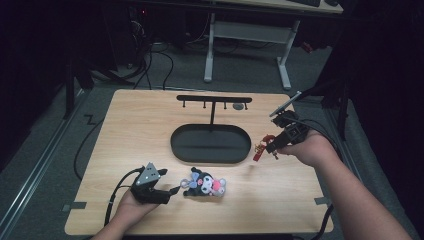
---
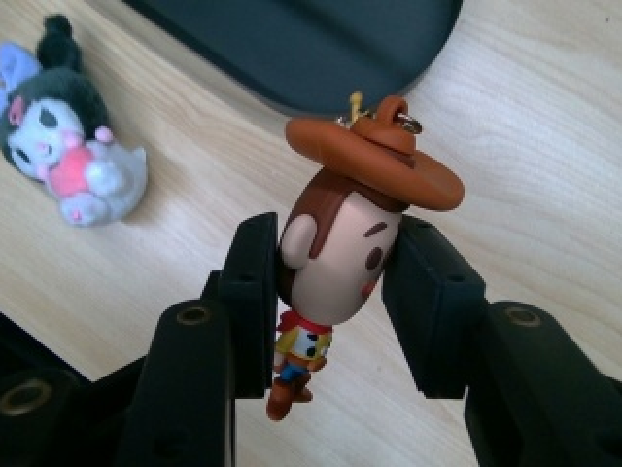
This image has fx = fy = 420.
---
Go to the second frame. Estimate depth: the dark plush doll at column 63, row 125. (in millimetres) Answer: 240 millimeters
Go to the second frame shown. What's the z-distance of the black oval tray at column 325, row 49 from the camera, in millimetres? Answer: 270 millimeters
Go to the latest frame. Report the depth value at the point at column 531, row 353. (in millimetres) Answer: 63 millimeters
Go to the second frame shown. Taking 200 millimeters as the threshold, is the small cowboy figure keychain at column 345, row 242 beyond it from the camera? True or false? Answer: false
